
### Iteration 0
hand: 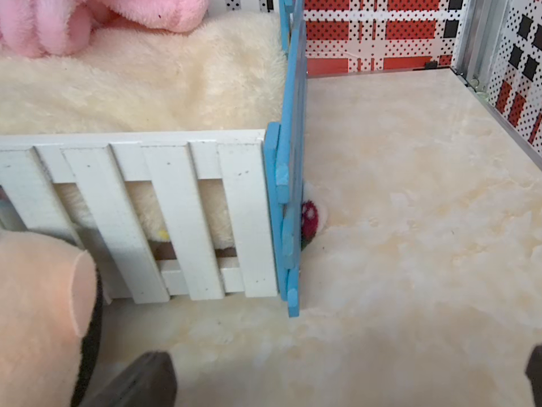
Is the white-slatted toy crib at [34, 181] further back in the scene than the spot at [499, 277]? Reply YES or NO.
NO

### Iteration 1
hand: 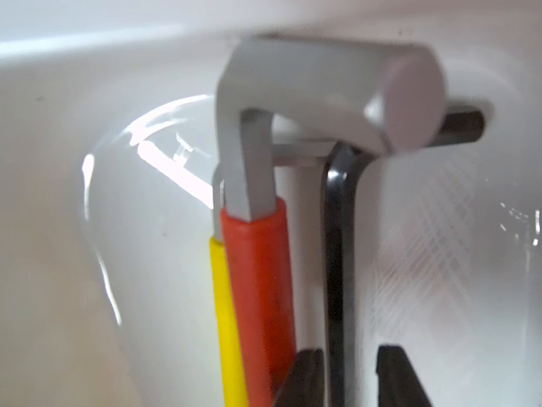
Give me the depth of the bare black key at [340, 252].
about 10.6 cm
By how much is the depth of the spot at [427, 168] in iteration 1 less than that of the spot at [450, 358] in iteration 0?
10.8 cm

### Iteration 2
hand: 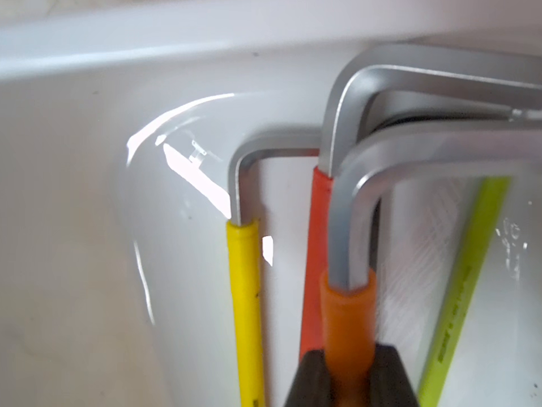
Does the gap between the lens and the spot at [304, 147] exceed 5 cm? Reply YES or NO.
YES
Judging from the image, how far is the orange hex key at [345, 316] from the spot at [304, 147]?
about 4.8 cm
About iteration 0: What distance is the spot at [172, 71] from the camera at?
about 24.7 cm
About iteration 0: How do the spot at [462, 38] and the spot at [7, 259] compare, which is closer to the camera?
the spot at [7, 259]

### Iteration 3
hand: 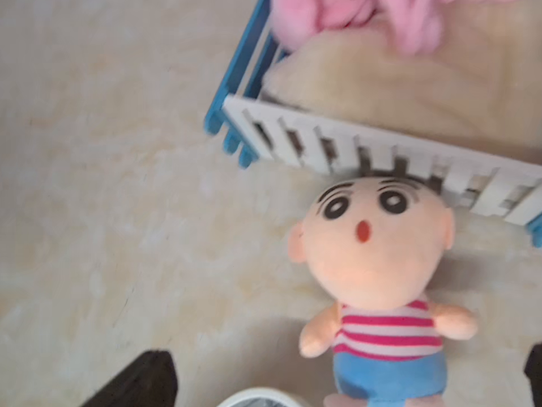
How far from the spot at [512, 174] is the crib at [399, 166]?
about 8.9 cm
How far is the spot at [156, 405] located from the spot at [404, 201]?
about 21.6 cm
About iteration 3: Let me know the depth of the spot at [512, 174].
about 24.5 cm
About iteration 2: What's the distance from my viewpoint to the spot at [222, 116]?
about 10.9 cm
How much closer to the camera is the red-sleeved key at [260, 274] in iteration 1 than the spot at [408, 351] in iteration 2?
5.7 cm
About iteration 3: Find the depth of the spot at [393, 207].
about 27.0 cm
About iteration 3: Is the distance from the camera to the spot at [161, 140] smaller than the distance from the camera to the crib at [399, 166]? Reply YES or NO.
NO
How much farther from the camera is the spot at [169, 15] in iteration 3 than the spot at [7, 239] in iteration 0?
33.6 cm
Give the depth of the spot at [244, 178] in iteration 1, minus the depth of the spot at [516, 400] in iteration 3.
-22.9 cm
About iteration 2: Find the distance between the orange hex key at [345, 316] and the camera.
about 7.7 cm
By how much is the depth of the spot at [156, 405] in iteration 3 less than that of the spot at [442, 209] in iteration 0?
18.7 cm
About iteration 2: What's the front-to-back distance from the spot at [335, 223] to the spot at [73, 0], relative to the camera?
about 3.6 cm
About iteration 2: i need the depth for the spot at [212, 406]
about 15.5 cm
